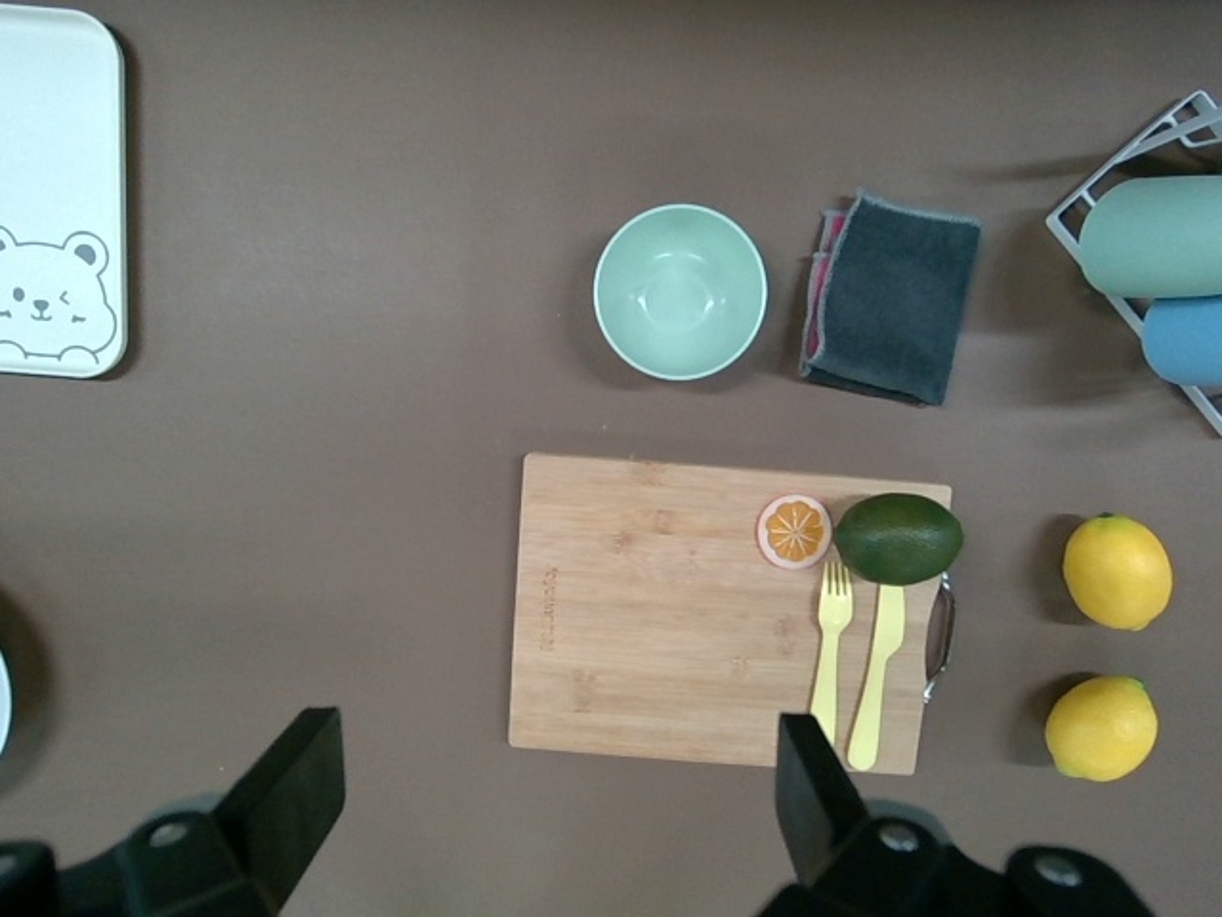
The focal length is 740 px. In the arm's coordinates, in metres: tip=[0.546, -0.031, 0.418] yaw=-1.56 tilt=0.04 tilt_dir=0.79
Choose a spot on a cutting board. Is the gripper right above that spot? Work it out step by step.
Cutting board: pixel (728, 600)
Where the gripper would land: (611, 491)
Offset right in the picture ≈ 0.090 m
Offset up in the picture ≈ -0.088 m
Picture right, in the arm's axes = (cos(yaw), sin(yaw)) = (cos(-1.56), sin(-1.56)) = (0.011, -1.000)
Picture up, in the arm's axes = (-sin(yaw), cos(yaw)) = (1.000, 0.011)
Move = offset right × picture right + offset up × picture up = 0.090 × (0.011, -1.000) + (-0.088) × (1.000, 0.011) = (-0.087, -0.091) m
Goal = tip + move = (0.546, -0.031) + (-0.087, -0.091) = (0.459, -0.122) m
Length of the move = √((-0.087)² + (-0.091)²) = 0.126 m
Lined up (within 0.02 m)? 0.126 ≥ 0.02, so no
